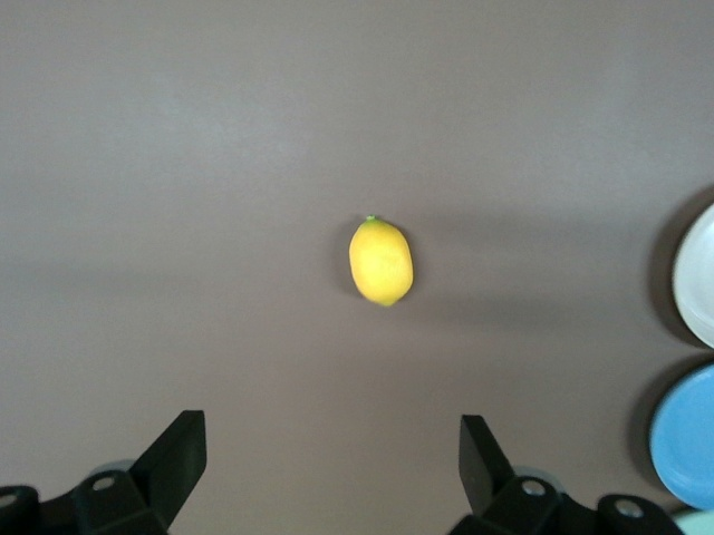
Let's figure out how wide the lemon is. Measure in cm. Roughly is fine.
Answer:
6
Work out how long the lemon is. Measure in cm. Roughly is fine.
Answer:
10
